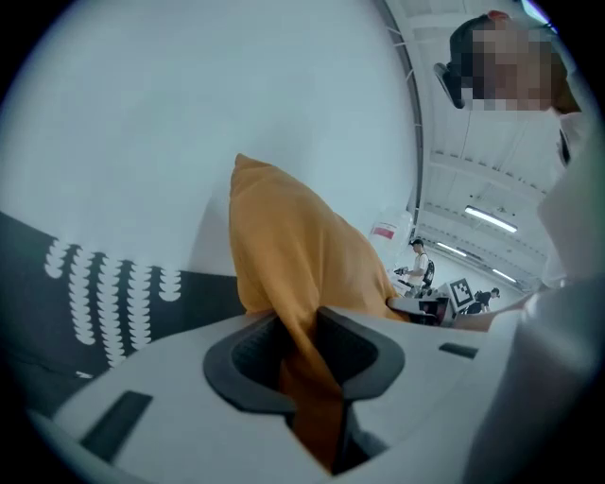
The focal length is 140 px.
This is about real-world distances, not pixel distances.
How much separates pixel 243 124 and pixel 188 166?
15.7 cm

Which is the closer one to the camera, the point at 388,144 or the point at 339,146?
the point at 339,146

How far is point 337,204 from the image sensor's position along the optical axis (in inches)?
24.89

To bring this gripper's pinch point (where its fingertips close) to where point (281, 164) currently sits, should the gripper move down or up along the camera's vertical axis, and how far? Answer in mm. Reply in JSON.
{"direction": "up", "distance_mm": 259}

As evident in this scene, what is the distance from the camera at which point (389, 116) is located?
73.2 cm

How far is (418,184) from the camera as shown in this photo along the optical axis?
2.417 m

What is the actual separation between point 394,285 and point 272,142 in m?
2.079

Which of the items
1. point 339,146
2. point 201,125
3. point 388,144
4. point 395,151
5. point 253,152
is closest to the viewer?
point 201,125

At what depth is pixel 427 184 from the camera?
233.5 centimetres

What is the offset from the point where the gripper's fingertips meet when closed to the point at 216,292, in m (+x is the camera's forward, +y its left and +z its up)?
(0.202, 0.220, -0.085)

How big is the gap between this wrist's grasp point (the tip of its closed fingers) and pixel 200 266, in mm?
330

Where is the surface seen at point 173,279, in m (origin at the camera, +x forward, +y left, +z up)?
(0.240, 0.275, -0.091)

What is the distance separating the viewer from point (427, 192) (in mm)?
2586

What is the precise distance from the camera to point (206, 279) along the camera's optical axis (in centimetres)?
29.7

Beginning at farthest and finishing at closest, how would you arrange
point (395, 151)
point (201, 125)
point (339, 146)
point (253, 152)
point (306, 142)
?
point (395, 151)
point (339, 146)
point (306, 142)
point (253, 152)
point (201, 125)

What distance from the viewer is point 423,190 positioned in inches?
93.49

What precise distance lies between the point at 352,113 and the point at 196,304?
86.5 cm

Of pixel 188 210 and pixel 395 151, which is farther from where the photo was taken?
pixel 395 151

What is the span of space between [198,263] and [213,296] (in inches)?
3.53

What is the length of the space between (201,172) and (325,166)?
0.410 m

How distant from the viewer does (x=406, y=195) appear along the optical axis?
1801 mm

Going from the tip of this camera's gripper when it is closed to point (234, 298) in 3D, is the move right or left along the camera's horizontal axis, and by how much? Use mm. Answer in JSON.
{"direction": "left", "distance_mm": 189}

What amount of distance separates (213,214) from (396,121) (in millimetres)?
1442

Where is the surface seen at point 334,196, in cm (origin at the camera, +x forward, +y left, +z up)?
(59.1, -14.5, 17.9)

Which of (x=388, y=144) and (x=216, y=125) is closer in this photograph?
(x=216, y=125)

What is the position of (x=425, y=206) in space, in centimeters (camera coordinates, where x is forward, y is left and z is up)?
(304.4, -336.6, 83.5)

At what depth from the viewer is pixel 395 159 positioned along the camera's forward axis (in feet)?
3.349
